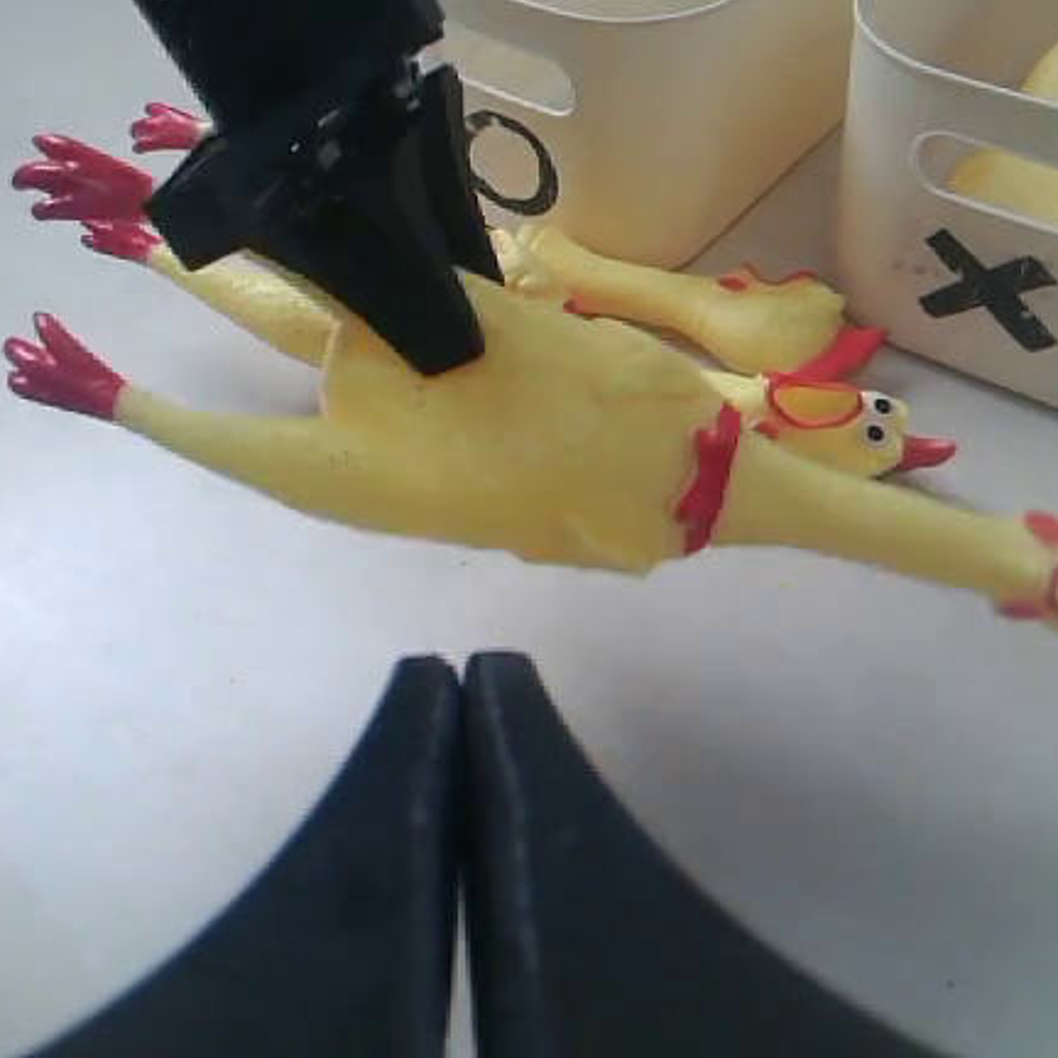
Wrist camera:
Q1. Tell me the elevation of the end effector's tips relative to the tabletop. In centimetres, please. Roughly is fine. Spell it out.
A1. Twenty-eight centimetres

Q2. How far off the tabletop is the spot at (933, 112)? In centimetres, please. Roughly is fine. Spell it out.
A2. Thirteen centimetres

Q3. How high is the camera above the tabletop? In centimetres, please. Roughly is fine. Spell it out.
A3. Thirty-nine centimetres

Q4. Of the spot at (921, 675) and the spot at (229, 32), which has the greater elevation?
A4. The spot at (229, 32)

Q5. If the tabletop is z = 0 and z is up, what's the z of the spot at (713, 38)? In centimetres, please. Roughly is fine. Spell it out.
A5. Thirteen centimetres

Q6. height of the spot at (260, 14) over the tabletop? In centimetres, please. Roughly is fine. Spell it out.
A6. Twenty-seven centimetres

